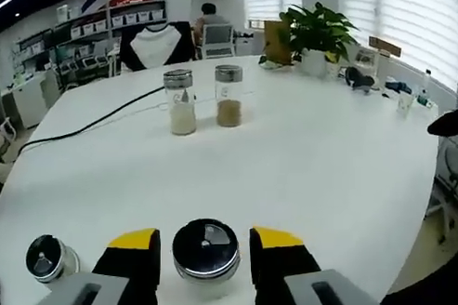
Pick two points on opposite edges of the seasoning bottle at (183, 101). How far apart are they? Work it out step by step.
Actual size ≈ 4.7 cm
Edges: (168, 103), (193, 100)
Size in the image = √((193 - 168)² + (103 - 100)²) = 25 px
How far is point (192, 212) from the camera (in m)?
0.237
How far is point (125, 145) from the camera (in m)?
0.371
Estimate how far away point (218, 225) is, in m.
0.114
